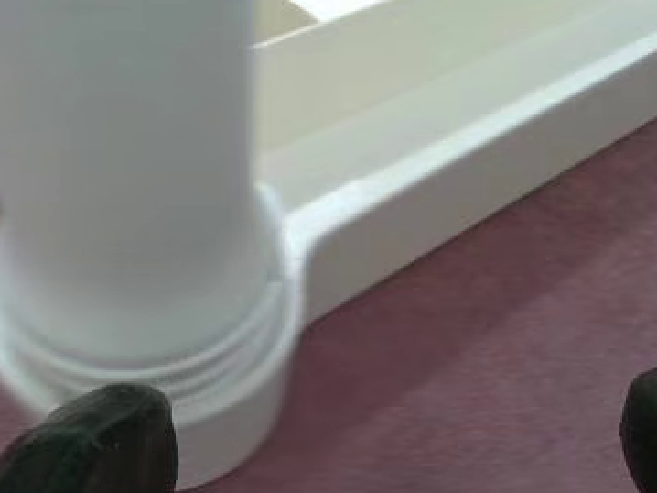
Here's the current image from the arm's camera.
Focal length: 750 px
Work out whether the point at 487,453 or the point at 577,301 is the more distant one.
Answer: the point at 577,301
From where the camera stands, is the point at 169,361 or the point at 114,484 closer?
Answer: the point at 114,484
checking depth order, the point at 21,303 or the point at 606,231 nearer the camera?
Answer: the point at 21,303
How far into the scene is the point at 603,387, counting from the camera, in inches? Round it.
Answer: 7 inches
